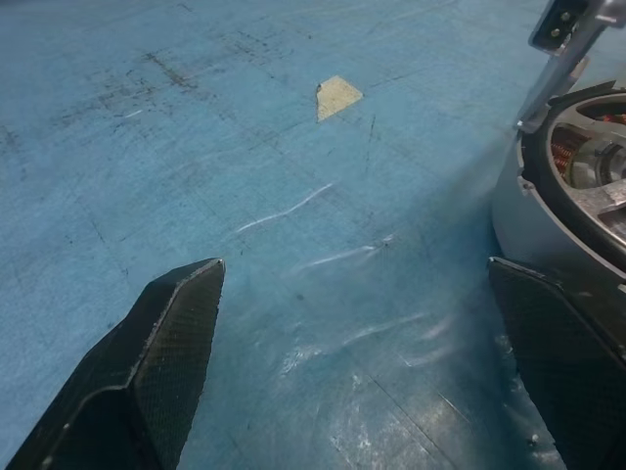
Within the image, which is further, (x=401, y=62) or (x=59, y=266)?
(x=401, y=62)

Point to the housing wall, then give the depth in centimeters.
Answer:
(517,200), 10.2 centimeters

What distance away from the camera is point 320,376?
10.1cm

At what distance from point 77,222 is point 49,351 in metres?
0.051

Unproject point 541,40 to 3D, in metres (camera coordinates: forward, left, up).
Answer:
(0.099, -0.059, 0.051)

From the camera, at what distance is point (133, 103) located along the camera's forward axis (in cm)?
19.1

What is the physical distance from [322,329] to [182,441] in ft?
0.151

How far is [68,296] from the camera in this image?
12.2 centimetres

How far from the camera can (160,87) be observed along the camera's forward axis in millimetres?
199

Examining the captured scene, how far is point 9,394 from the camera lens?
4.06 inches

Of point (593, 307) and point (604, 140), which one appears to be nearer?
point (593, 307)

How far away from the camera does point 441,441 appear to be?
0.295 feet

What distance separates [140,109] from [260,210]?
9.6 cm

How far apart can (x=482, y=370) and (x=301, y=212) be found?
0.248 ft

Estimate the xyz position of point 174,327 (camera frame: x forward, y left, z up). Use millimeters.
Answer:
(73, 26, -17)

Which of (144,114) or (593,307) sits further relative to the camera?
(144,114)

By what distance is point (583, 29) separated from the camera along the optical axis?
0.087m

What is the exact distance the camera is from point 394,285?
4.61 inches
